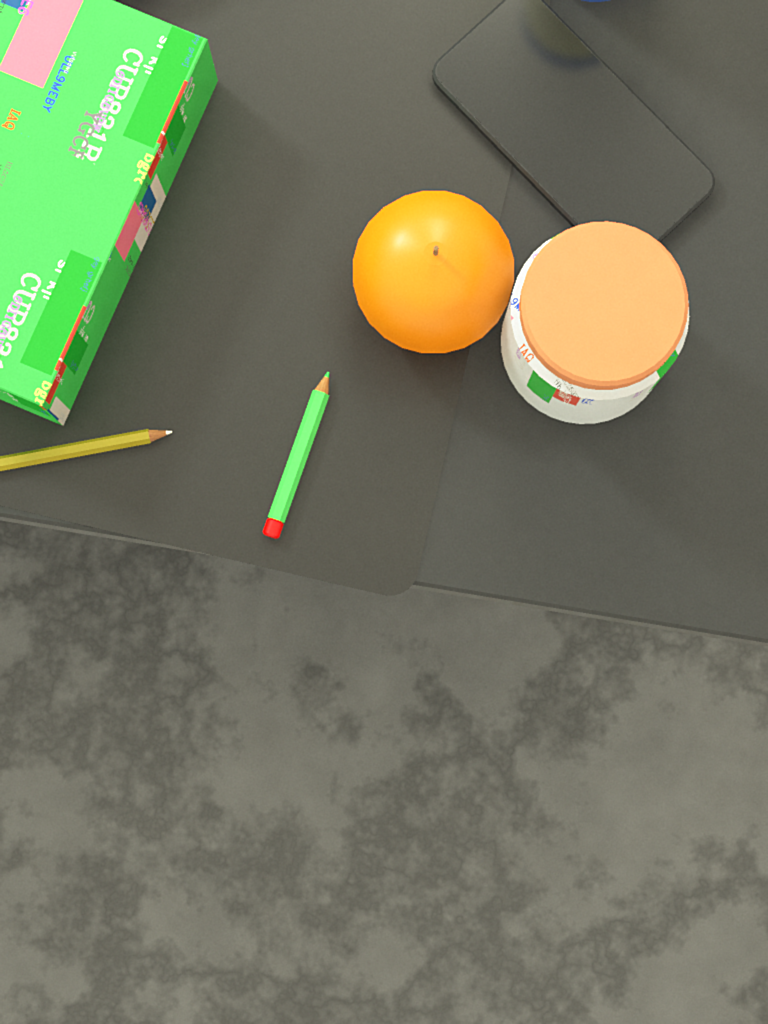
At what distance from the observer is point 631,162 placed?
947mm

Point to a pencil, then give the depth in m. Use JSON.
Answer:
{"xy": [297, 459], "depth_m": 0.928}

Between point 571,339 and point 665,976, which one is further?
point 665,976

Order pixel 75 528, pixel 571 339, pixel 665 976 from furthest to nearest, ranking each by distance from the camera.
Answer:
pixel 665 976
pixel 75 528
pixel 571 339

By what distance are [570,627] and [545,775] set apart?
13.1 cm

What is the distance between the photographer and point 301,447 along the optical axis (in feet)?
3.047

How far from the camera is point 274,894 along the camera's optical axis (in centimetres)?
155.3

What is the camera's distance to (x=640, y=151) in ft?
3.108

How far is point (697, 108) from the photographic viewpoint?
959 mm

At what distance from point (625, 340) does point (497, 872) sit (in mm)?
811

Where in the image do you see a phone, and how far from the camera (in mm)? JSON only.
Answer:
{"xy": [570, 122], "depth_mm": 949}

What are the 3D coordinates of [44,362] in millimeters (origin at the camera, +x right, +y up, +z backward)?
(-166, 73, -881)

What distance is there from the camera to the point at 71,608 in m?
1.581

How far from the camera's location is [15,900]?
155.2 cm

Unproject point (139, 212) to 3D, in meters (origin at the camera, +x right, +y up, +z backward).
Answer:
(-0.124, 0.151, -0.910)

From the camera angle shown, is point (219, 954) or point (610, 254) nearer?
point (610, 254)

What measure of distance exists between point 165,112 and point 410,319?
16.1 centimetres

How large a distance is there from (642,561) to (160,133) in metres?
0.327

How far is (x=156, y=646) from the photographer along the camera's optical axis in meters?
1.577
